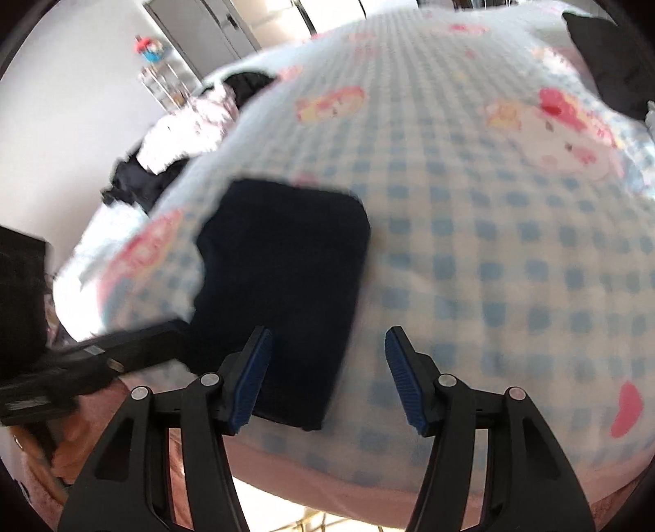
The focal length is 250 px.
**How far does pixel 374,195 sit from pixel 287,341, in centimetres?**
About 12.4 centimetres.

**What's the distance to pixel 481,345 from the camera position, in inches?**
About 4.3 inches.

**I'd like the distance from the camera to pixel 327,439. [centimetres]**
About 12.0 centimetres.

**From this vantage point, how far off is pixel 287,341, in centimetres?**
About 12.5 centimetres.

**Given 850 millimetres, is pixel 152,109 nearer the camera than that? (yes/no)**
No.

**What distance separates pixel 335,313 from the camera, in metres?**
About 0.134 metres.

